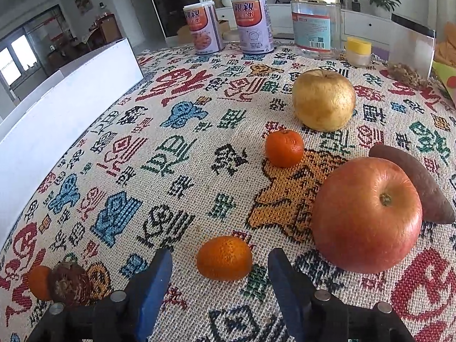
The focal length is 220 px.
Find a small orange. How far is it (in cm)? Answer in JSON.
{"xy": [224, 257], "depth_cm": 11.3}
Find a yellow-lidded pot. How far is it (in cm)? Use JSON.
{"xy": [359, 50], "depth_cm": 24.9}
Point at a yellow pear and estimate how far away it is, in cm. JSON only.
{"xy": [324, 99], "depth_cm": 15.9}
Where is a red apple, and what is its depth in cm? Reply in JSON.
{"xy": [367, 215], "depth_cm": 8.5}
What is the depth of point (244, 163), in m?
0.189
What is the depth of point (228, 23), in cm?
215.6
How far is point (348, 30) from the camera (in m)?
1.569
